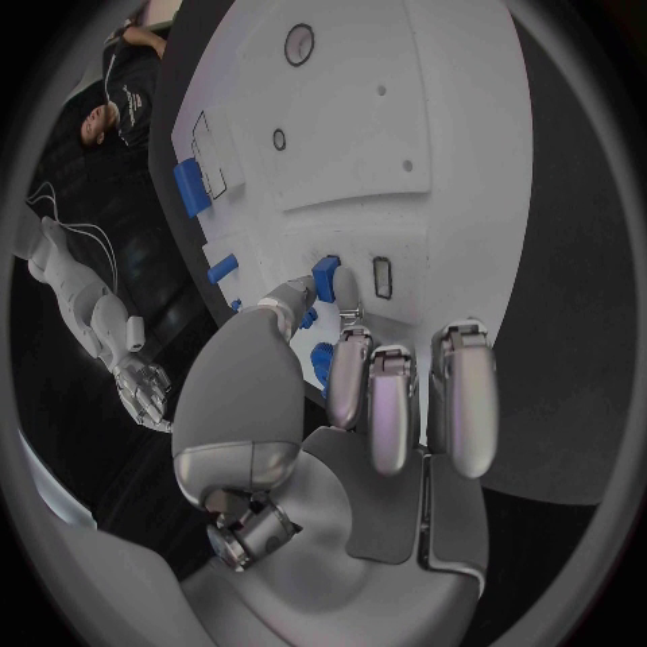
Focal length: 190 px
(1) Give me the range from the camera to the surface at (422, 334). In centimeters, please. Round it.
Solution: 12cm.
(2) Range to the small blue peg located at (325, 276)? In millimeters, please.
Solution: 111mm.
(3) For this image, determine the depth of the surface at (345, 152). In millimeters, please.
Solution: 80mm.
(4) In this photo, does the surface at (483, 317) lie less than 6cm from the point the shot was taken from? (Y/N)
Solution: N.
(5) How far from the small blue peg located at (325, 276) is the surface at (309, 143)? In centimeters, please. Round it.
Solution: 7cm.
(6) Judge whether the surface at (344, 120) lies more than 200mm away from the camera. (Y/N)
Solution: N.
